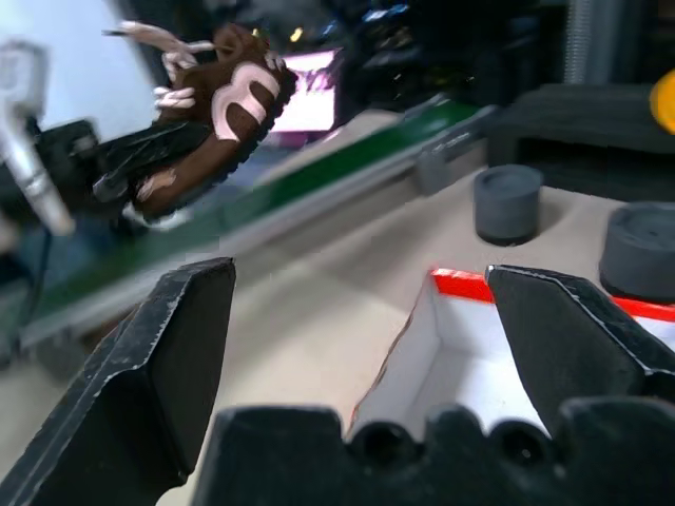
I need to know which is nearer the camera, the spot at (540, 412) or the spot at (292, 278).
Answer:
Looks like the spot at (540, 412).
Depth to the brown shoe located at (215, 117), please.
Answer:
308 millimetres or so.
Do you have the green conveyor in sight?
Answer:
yes
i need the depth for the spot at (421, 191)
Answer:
It's 526 millimetres away.
